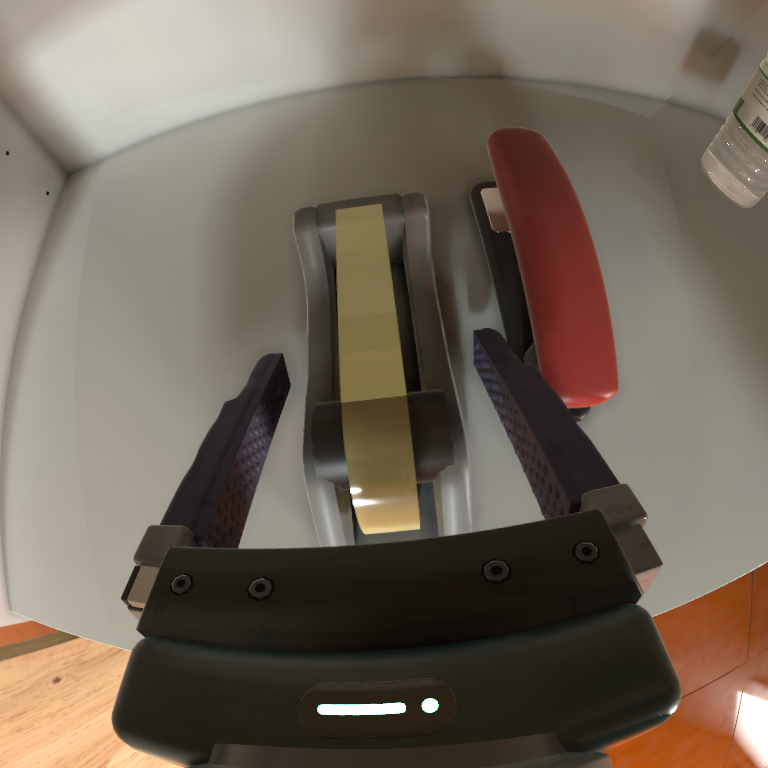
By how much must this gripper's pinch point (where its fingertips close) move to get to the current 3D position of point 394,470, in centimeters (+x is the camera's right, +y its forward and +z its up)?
(0.5, -5.8, -3.6)

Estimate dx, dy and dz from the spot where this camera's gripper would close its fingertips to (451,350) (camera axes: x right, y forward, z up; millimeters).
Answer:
(35, 23, 5)

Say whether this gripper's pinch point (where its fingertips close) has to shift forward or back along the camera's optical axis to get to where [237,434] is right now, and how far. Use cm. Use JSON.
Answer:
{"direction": "back", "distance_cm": 5.4}

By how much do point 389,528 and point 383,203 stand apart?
4.97 inches

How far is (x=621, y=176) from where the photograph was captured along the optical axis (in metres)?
0.22

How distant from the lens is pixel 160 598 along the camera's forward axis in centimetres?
5.3

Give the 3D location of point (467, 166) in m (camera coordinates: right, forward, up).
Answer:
(0.054, 0.224, 0.141)

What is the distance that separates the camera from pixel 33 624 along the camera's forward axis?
55.4 centimetres

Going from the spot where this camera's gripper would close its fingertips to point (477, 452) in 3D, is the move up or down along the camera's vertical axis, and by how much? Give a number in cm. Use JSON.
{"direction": "down", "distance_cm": 4.3}

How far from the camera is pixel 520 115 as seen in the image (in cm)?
23.8

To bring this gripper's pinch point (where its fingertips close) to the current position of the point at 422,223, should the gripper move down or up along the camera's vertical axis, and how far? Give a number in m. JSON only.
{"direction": "up", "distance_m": 0.055}

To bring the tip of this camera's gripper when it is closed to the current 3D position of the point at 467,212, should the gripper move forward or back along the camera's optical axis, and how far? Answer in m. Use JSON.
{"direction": "forward", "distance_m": 0.046}

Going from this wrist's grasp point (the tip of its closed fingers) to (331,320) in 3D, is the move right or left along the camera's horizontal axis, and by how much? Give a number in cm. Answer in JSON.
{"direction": "left", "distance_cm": 2.0}

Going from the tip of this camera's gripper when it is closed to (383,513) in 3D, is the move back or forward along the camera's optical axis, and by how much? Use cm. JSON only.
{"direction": "back", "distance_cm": 5.3}

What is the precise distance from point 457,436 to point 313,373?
0.06 meters

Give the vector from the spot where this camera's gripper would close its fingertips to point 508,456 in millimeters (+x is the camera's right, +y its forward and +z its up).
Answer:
(60, 8, -45)

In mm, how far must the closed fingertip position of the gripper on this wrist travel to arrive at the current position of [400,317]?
22

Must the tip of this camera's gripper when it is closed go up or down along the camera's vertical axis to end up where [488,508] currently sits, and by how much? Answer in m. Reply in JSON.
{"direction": "down", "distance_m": 0.068}

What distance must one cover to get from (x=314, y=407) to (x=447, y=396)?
47mm

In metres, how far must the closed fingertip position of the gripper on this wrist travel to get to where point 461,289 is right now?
0.07
